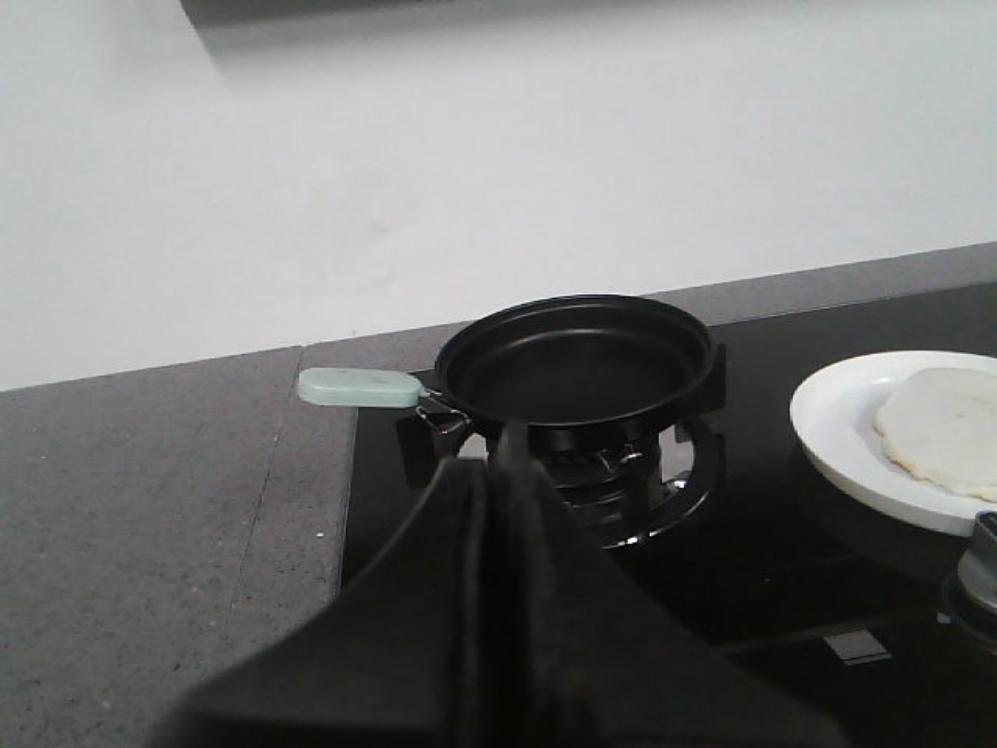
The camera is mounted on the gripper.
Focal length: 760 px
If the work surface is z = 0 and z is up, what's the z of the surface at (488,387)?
2.4 in
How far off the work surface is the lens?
11.7 in
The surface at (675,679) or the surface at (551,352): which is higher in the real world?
The surface at (675,679)
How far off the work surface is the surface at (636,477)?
0.9 in
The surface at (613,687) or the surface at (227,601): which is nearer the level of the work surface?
The surface at (227,601)
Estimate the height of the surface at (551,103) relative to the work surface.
7.6 in
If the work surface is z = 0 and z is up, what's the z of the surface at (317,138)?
7.4 in
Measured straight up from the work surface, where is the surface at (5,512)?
0.0 in
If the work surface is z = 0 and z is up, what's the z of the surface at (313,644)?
9.8 in
